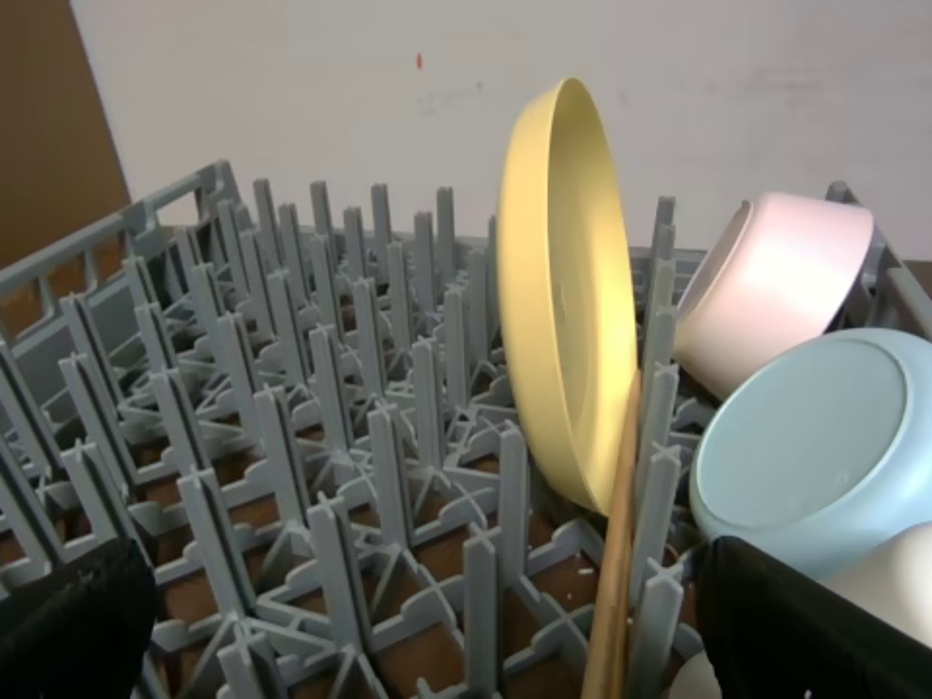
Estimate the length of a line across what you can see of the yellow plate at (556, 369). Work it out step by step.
Actual size ≈ 15.7 cm
Edges: (547, 93), (584, 505)
Size in pixels = sqrt((584 - 547)^2 + (505 - 93)^2) = 414 px
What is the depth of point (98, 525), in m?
0.265
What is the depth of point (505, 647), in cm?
25.6
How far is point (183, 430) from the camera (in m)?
0.304
